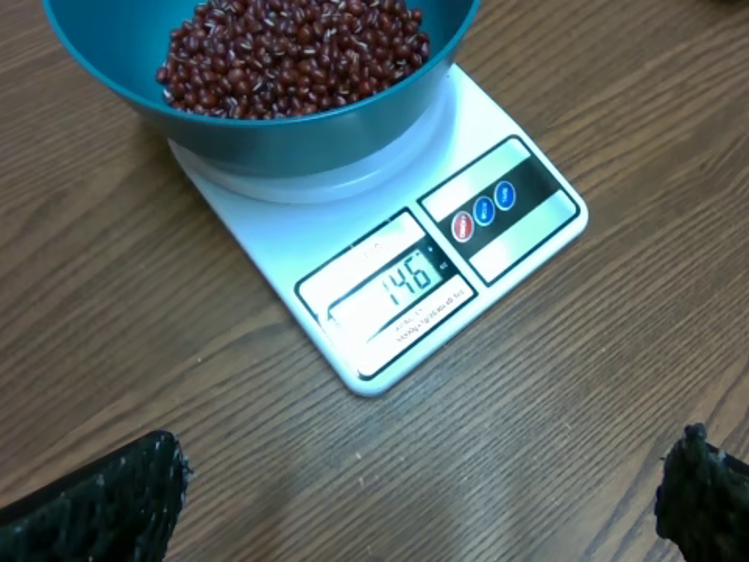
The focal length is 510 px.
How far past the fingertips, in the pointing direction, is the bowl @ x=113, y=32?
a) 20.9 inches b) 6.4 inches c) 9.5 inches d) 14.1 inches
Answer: b)
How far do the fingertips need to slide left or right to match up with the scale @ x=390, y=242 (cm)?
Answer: Left: 2.0 centimeters.
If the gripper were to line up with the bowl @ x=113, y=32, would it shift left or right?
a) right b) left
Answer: b)
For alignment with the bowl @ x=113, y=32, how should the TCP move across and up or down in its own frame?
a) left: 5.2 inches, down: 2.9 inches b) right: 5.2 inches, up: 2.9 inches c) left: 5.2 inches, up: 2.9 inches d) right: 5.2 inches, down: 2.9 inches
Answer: c)
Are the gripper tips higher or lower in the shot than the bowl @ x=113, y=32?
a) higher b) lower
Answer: b)
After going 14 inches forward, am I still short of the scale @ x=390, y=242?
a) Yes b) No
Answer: b)
